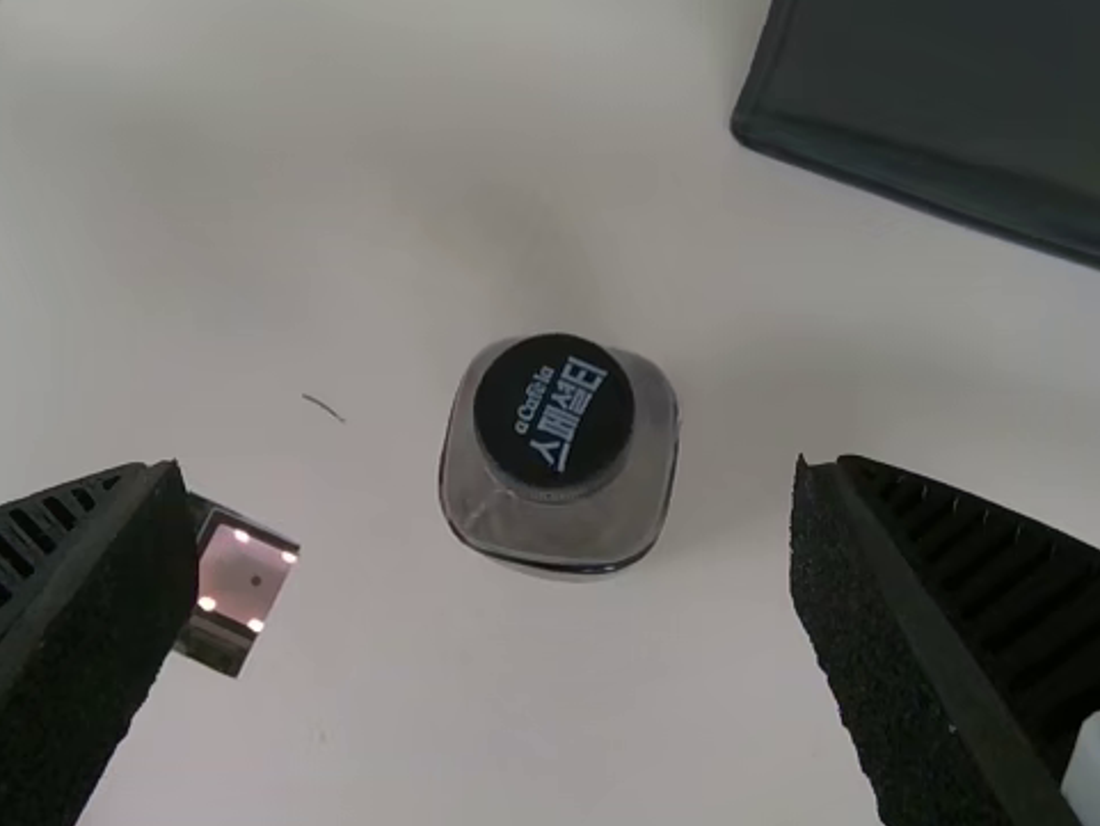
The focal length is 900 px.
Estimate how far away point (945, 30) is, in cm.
29.9
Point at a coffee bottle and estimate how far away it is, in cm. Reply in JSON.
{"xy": [561, 456], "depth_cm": 21.1}
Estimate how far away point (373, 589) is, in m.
0.367
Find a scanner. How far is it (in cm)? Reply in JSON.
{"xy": [241, 577], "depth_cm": 37.1}
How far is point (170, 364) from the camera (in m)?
0.393
